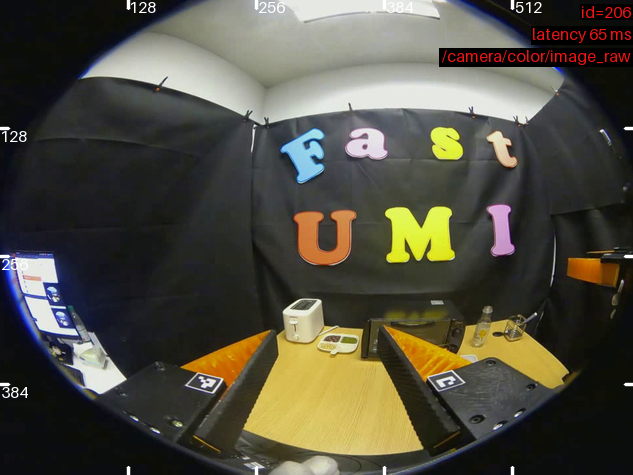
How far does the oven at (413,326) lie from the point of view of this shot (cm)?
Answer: 52.5 centimetres
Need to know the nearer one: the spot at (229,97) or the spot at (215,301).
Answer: The spot at (215,301)
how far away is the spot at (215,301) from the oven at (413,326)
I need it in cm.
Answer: 79.9 centimetres
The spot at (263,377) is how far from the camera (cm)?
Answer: 10.0 centimetres
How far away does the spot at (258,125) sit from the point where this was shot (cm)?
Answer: 115.5 centimetres
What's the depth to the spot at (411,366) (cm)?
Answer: 8.0 centimetres
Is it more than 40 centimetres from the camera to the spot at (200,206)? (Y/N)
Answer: Y
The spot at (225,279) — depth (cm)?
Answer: 88.7 centimetres
